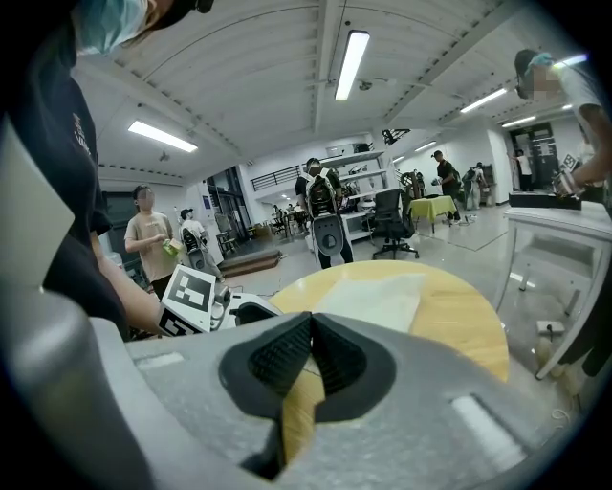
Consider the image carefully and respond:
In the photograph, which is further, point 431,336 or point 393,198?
point 393,198

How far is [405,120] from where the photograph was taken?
2.890 metres

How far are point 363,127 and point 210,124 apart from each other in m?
3.451

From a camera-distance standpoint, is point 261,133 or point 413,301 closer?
point 413,301

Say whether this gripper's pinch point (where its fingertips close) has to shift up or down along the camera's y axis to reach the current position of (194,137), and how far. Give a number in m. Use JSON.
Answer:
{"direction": "up", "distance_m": 2.021}

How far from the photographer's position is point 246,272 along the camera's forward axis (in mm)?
3160

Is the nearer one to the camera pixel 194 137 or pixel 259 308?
pixel 259 308

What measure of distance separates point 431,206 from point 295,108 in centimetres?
324.6

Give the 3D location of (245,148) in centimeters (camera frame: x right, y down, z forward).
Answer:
(-161.5, -236.0, 316.6)

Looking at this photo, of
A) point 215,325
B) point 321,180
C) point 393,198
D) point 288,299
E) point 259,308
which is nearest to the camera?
point 215,325

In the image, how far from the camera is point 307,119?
105.16 inches

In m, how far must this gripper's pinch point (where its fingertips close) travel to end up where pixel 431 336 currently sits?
0.297

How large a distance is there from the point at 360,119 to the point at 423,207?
8.753 ft

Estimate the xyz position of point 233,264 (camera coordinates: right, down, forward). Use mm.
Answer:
(-1860, 578, 3352)

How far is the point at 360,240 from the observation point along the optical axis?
3.225m

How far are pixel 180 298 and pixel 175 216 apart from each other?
388.7cm

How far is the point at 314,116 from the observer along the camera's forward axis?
2457 millimetres

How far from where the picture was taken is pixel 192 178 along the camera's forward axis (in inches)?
129.39

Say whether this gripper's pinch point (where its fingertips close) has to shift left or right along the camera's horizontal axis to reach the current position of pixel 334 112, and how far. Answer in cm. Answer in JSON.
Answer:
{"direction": "right", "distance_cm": 56.8}

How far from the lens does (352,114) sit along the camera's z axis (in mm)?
2700

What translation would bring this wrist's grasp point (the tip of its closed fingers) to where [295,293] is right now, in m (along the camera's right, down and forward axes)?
(-0.042, 0.134, 0.397)

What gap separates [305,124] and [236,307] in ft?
12.879

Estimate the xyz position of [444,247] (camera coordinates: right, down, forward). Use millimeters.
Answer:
(2165, 97, 1822)

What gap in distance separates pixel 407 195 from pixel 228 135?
3.460 meters

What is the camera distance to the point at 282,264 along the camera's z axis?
10.309 ft

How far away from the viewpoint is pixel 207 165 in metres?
3.213

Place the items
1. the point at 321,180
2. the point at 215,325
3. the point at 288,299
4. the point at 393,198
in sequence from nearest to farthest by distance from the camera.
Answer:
the point at 215,325 < the point at 288,299 < the point at 321,180 < the point at 393,198
